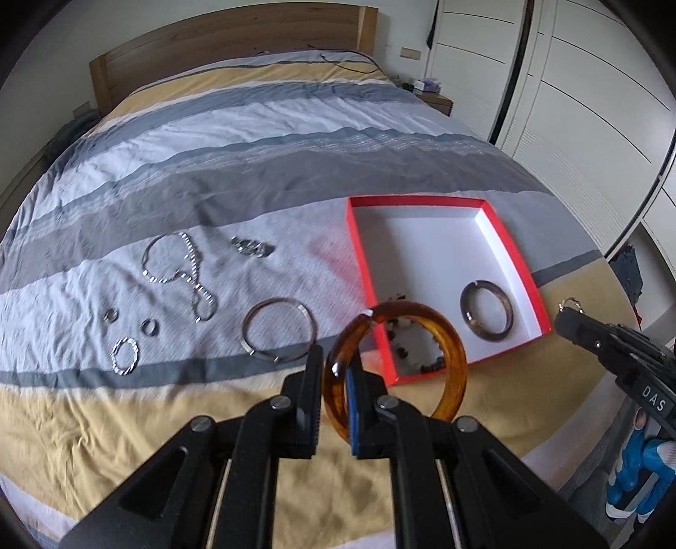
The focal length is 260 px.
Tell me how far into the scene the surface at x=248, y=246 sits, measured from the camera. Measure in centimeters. About 29.1 centimeters
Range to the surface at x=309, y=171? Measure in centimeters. About 38.2 centimeters
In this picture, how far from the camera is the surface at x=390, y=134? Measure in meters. About 0.498 meters
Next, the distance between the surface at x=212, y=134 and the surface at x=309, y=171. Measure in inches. About 12.5 inches
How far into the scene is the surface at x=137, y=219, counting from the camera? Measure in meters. About 0.308 meters
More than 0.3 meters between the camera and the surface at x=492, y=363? No
